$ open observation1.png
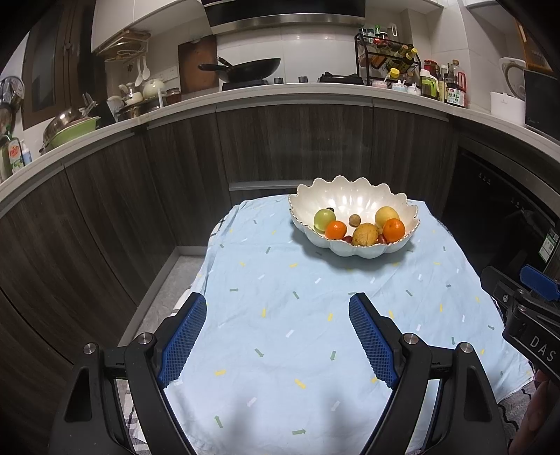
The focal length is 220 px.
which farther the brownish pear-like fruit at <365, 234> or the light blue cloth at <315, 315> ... the brownish pear-like fruit
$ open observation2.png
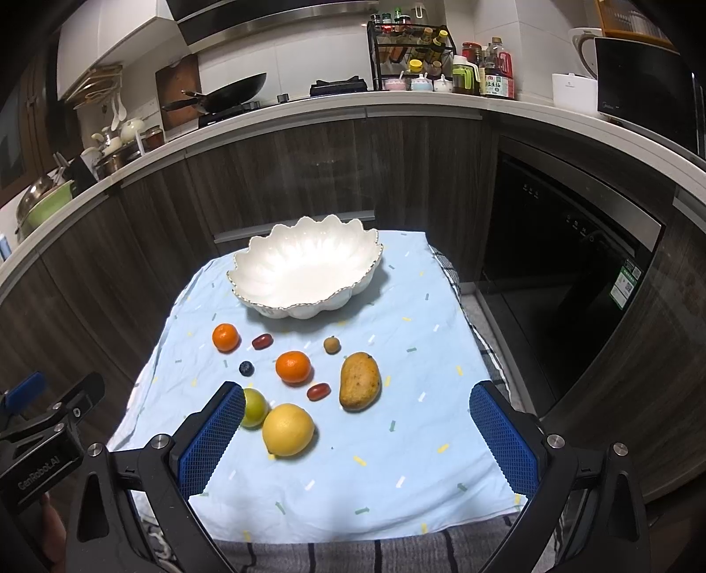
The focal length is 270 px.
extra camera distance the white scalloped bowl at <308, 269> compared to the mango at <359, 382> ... 23 cm
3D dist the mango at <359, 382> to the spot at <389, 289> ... 20 cm
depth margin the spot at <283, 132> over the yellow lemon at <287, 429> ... 40 cm
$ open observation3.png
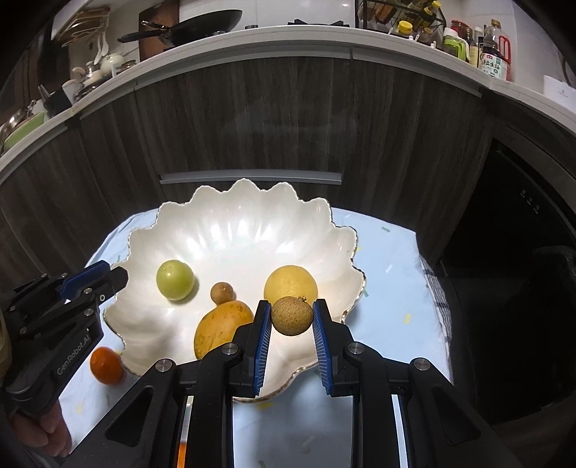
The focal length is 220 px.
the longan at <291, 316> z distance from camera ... 11 cm
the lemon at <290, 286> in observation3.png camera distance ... 20 cm
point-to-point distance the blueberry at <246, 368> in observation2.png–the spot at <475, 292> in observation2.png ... 96 cm
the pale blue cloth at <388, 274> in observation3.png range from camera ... 26 cm
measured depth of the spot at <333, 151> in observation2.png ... 71 cm
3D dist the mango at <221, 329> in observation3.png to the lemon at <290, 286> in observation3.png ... 8 cm
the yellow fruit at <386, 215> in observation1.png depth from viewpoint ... 41 cm
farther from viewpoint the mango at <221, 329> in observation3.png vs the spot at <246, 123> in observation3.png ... the spot at <246, 123> in observation3.png
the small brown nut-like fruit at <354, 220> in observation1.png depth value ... 45 cm
